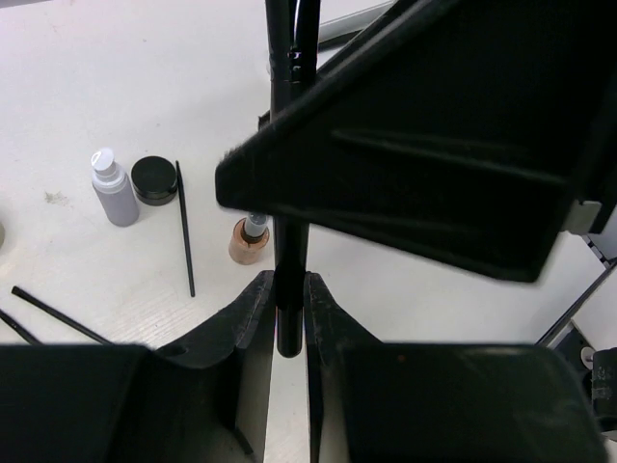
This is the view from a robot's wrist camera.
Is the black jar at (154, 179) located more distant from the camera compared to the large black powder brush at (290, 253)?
Yes

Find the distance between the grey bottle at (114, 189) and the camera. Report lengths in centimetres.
32.8 cm

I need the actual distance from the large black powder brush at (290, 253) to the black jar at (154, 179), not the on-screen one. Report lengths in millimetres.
304 mm

